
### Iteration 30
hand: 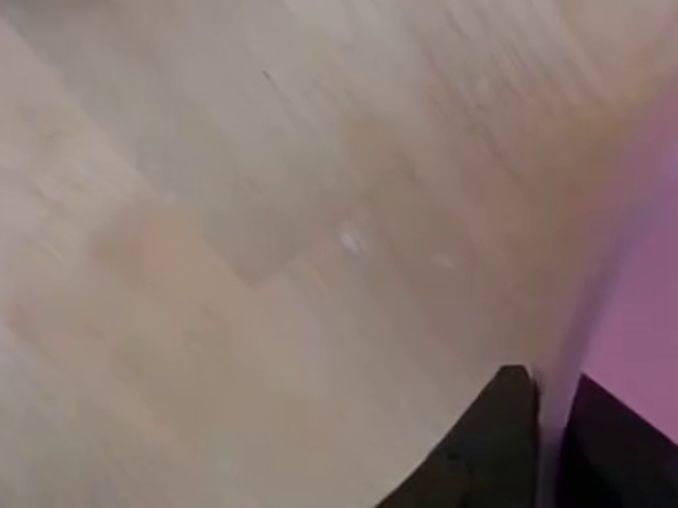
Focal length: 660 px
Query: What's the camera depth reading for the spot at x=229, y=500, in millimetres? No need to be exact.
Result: 171 mm

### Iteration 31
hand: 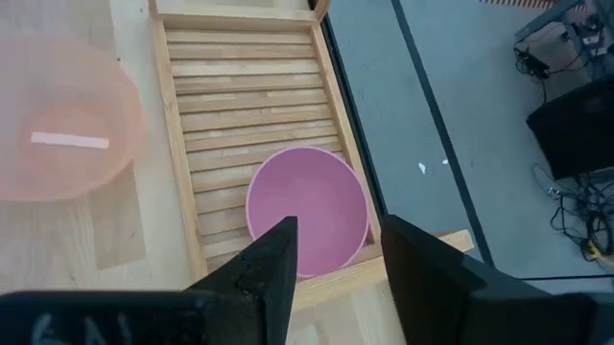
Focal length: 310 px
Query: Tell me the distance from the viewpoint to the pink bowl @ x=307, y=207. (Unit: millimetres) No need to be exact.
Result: 411 mm
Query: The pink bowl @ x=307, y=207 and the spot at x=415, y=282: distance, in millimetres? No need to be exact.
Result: 335 mm

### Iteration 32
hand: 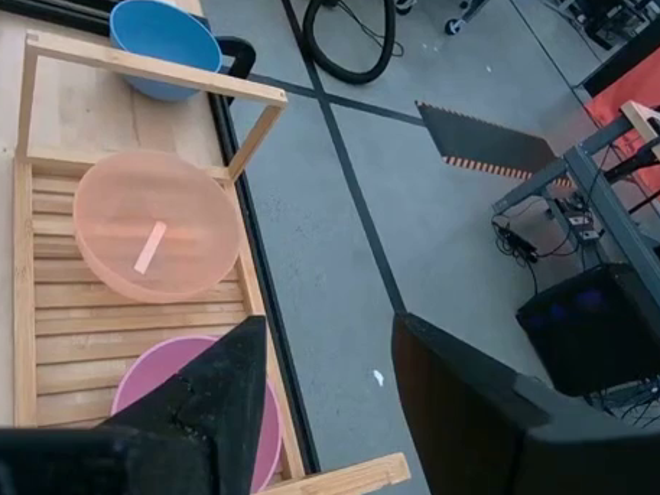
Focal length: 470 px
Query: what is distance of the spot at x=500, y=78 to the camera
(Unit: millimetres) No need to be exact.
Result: 3849 mm
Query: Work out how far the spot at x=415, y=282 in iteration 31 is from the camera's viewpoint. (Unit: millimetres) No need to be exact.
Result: 78 mm

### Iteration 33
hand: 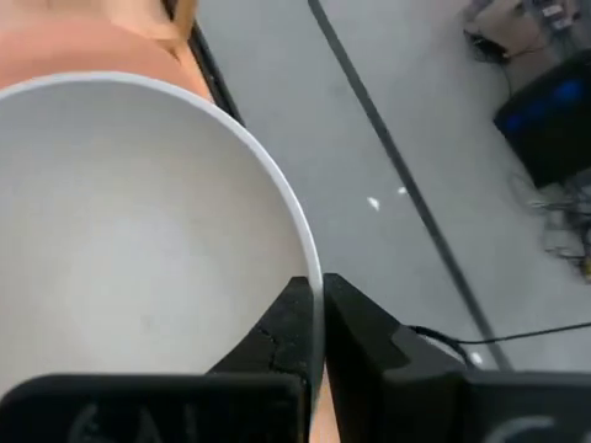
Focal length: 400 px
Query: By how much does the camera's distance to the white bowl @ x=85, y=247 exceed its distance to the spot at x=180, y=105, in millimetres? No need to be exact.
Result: 23 mm
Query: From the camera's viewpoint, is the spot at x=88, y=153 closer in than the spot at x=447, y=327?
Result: yes
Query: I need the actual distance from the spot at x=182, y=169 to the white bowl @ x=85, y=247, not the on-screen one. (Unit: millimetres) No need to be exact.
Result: 48 mm
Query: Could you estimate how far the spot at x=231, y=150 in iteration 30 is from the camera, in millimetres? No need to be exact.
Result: 151 mm
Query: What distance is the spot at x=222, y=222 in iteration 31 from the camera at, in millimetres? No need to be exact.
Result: 382 mm

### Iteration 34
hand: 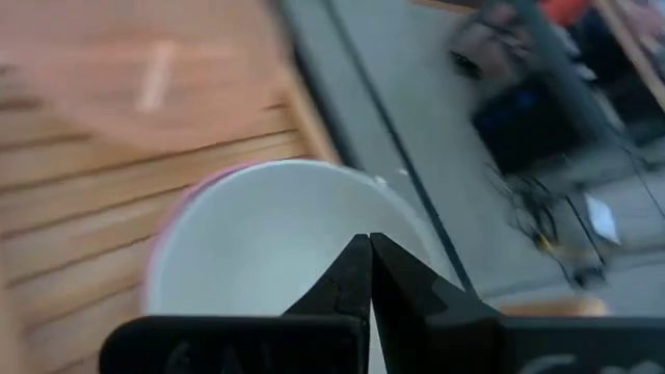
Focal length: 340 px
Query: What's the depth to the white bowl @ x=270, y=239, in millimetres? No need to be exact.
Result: 217 mm
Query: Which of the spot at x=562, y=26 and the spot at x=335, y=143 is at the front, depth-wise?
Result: the spot at x=335, y=143
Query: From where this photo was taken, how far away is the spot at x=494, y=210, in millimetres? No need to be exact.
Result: 1939 mm
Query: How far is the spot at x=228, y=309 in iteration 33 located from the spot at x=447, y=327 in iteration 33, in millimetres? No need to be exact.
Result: 1565 mm
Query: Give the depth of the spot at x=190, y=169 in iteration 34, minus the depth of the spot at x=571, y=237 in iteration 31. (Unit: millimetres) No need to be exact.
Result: -1591 mm
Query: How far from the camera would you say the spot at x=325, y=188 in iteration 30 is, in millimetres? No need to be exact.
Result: 151 mm
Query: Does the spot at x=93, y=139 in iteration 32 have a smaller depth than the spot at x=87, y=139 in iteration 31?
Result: no
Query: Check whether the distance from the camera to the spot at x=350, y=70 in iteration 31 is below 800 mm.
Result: no
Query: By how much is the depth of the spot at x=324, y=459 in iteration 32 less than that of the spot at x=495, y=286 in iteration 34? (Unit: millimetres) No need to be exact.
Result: 298 mm
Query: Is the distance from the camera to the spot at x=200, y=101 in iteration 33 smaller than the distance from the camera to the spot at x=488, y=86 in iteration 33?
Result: yes
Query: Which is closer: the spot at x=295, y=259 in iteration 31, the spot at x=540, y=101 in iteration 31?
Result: the spot at x=295, y=259 in iteration 31
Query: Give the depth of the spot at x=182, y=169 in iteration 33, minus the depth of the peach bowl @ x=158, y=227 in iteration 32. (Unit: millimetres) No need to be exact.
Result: -387 mm
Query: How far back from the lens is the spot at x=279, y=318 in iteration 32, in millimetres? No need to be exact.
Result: 543 mm
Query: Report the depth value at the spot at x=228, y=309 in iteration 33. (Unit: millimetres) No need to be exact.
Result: 137 mm
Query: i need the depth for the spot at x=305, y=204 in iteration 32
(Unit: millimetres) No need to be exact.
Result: 1922 mm
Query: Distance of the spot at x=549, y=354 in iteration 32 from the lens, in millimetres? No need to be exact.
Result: 2243 mm
